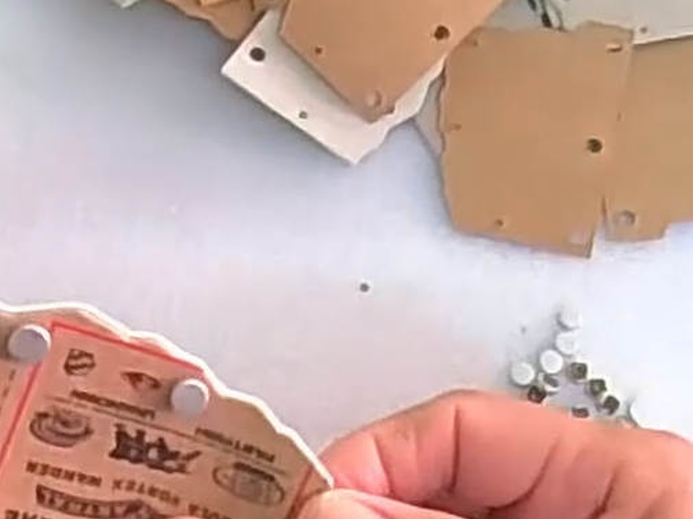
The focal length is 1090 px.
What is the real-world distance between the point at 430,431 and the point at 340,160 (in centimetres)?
13.9

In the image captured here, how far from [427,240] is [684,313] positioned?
0.255 feet

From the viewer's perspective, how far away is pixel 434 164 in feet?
1.12

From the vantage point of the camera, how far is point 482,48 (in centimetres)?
35.1

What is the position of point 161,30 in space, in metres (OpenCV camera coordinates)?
(-0.059, -0.073, 0.345)

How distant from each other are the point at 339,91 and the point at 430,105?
1.17 inches

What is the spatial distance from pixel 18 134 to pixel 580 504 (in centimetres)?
21.4

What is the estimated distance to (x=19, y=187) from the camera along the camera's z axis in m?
0.34

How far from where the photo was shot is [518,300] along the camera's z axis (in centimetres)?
32.2

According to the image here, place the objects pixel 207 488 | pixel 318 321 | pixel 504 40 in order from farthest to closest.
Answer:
pixel 504 40
pixel 318 321
pixel 207 488

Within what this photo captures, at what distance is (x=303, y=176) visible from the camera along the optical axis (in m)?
0.34

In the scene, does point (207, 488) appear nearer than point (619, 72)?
Yes

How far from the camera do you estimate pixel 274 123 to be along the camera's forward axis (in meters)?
0.34

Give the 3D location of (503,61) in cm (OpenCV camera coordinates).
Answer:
(5.0, -6.4, 34.9)

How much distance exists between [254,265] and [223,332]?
0.02 metres

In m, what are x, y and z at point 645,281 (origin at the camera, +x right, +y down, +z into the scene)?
(0.088, 0.006, 0.324)

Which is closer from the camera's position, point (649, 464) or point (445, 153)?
point (649, 464)

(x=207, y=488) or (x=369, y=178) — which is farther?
(x=369, y=178)

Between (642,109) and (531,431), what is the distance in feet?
0.53

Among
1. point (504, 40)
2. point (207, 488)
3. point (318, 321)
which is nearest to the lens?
point (207, 488)

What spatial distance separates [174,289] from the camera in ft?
1.06

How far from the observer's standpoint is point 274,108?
0.34 metres

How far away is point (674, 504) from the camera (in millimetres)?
202
